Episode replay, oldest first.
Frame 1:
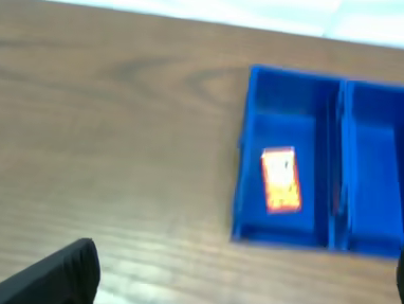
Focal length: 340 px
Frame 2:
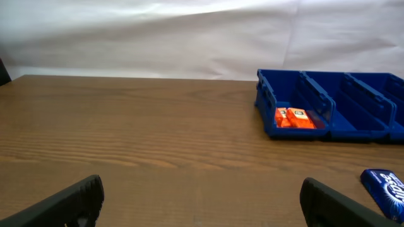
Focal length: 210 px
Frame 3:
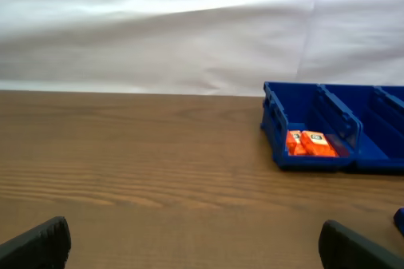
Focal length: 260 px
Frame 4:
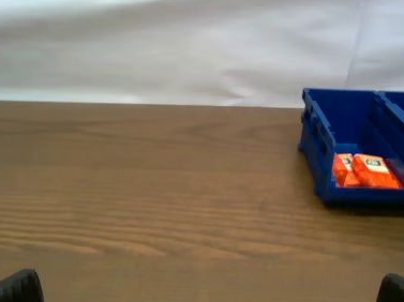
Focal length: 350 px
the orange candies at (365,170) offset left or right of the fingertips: right by 16.2 centimetres
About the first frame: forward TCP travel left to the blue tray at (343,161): 20.4 centimetres
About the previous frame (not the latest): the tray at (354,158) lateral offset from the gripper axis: right by 20.9 centimetres
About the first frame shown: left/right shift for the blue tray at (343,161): right by 8.0 centimetres
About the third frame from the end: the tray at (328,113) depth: 34.7 centimetres
